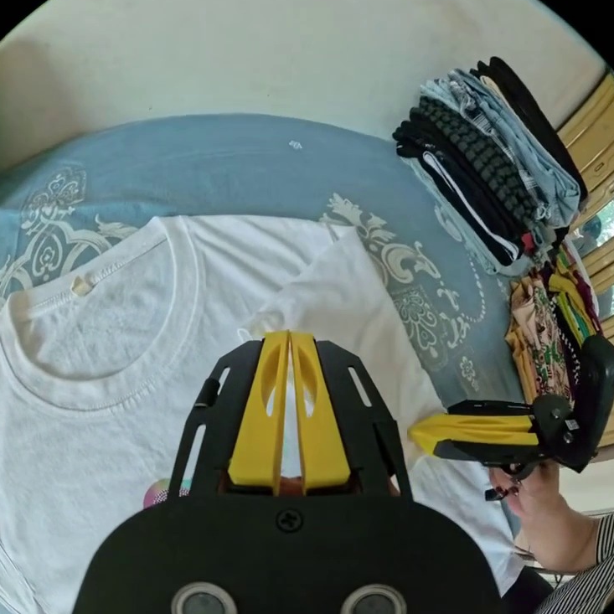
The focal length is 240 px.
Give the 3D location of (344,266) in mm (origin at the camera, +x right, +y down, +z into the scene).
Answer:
(43, -46, 270)

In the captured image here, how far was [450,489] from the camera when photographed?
0.20 m

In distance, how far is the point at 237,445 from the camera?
0.06m

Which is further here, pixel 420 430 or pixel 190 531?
pixel 420 430

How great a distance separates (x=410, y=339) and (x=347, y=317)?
104 mm

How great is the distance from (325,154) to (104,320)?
0.43m

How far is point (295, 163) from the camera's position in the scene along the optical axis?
34.6 cm

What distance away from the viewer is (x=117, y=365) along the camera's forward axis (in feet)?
0.47

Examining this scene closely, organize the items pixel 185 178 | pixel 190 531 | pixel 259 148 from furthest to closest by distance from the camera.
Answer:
pixel 259 148 > pixel 185 178 > pixel 190 531

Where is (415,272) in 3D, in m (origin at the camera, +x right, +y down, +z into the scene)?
(0.167, -0.056, 0.344)

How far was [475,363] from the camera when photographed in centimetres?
31.6

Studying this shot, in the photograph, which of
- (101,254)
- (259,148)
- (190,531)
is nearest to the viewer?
(190,531)

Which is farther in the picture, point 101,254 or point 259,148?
point 259,148

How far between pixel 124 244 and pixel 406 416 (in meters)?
0.34

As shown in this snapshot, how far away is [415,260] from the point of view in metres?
0.35

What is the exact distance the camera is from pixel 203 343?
0.18m

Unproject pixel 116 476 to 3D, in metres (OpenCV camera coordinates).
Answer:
(-0.141, 0.120, 0.106)

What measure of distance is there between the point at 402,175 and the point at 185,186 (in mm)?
482

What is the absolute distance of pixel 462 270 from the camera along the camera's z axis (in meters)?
0.41

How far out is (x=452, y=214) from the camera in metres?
0.50

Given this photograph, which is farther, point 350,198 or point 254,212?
point 350,198

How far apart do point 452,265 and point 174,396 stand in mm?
480

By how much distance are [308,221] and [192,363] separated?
8.15 inches
